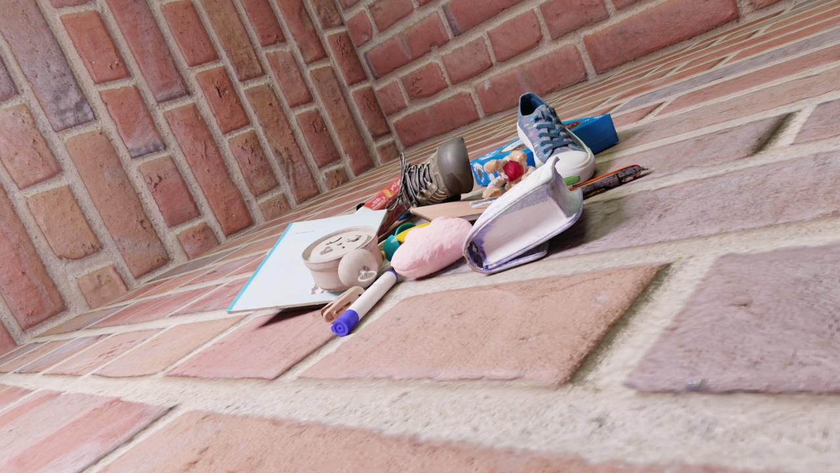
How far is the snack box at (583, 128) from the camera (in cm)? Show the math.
Opposite edges: (472, 168), (614, 127)
True size ≈ 27.6 cm
Apparent size = √((614 − 472)² + (168 − 127)²) = 148 px
Focal length ≈ 600 px
Distance from the camera = focal length × true size / apparent size = 600 × 27.6 / 148 = 111.9 cm
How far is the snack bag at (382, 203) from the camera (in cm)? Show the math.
Opposite edges: (356, 208), (400, 178)
True size ≈ 9.9 cm
Apparent size = √((400 − 356)² + (208 − 178)²) = 53 px
Distance from the camera = focal length × true size / apparent size = 600 × 9.9 / 53 = 112.1 cm
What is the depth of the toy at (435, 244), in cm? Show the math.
Opposite edges: (390, 261), (471, 229)
True size ≈ 10.8 cm
Apparent size = √((471 − 390)² + (261 − 229)²) = 87 px
Distance from the camera = focal length × true size / apparent size = 600 × 10.8 / 87 = 74.5 cm
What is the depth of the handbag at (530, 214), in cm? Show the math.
Opposite edges: (471, 268), (579, 188)
True size ≈ 15.1 cm
Apparent size = √((579 − 471)² + (268 − 188)²) = 134 px
Distance from the camera = focal length × true size / apparent size = 600 × 15.1 / 134 = 67.6 cm
